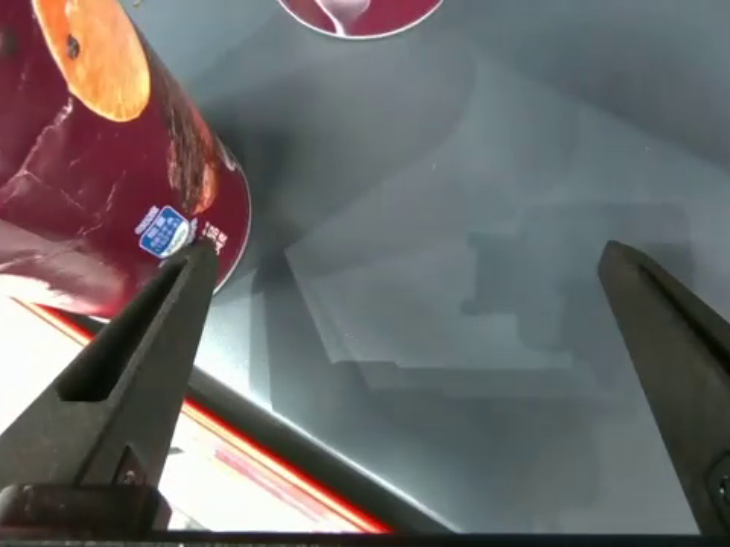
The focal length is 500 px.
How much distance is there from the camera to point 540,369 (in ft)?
0.45

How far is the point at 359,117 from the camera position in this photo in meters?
0.16

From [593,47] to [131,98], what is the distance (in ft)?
0.47

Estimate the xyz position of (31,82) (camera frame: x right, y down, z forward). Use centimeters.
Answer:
(-4.8, -2.7, 7.0)

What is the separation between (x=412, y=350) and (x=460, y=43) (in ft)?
0.33

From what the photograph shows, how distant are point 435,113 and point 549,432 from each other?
0.10 m

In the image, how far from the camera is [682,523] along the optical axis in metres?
0.13

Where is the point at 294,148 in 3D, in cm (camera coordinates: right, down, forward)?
(-2.2, -3.9, 15.6)

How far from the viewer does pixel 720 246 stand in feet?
0.48

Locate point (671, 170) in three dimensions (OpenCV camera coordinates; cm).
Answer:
(9.4, -3.1, 15.2)

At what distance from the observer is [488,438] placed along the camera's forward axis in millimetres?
132

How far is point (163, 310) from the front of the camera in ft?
0.31

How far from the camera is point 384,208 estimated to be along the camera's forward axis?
0.15 meters

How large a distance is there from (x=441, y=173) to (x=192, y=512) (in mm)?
122

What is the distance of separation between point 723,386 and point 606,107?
0.353 ft

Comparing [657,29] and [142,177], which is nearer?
[142,177]

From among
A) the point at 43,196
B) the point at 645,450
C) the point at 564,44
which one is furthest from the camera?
the point at 564,44

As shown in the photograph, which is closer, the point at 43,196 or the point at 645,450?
the point at 43,196

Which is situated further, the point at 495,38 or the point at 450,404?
the point at 495,38

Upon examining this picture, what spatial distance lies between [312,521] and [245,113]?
0.408 feet

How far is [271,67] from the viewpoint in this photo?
0.541 ft

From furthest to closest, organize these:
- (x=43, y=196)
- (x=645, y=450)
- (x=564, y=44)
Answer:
(x=564, y=44) → (x=645, y=450) → (x=43, y=196)

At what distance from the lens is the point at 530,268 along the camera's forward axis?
5.69 inches
